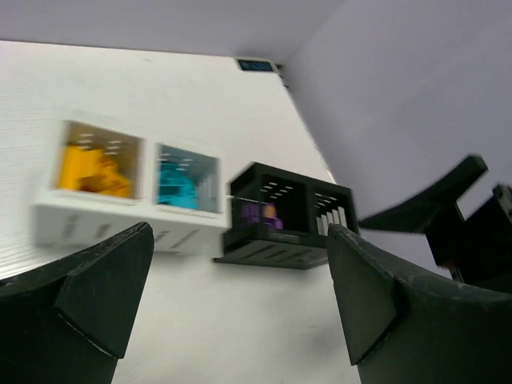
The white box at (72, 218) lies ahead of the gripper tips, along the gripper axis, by nine centimetres.
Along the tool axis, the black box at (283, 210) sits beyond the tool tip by twenty-one centimetres.
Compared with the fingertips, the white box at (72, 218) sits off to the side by sixteen centimetres to the left.
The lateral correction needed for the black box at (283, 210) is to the right.
